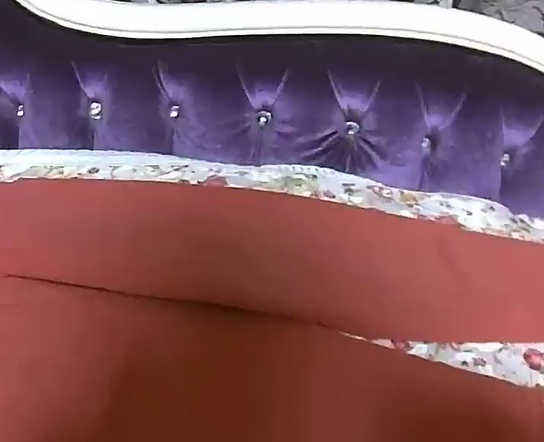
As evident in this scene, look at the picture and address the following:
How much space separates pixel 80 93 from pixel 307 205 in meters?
0.303

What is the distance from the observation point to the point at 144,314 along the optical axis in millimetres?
386

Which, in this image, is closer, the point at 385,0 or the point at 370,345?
the point at 370,345

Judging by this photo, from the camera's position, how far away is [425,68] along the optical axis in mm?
616

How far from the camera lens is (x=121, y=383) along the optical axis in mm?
333

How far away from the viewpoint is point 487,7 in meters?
0.629

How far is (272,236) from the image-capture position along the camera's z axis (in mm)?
496

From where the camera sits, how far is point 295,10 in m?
0.628

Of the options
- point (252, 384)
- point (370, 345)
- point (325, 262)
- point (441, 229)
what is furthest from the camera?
point (441, 229)

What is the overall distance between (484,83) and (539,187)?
0.142 meters

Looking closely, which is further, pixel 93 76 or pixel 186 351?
pixel 93 76

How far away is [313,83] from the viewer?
0.622 meters

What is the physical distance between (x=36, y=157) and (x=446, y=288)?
0.461 metres

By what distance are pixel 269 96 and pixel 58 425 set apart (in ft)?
1.445

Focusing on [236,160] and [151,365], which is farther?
[236,160]

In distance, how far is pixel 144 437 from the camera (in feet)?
0.991

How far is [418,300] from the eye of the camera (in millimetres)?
454

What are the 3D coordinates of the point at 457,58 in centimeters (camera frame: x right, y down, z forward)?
(21.9, -19.2, 61.6)

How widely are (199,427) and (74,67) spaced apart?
0.479 metres

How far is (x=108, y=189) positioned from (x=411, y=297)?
30.0 cm

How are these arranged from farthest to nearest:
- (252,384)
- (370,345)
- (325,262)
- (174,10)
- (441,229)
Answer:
(174,10), (441,229), (325,262), (370,345), (252,384)

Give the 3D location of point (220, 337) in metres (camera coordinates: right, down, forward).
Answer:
(-0.035, 0.079, 0.379)

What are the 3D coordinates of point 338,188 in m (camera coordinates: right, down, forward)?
(0.073, -0.037, 0.613)
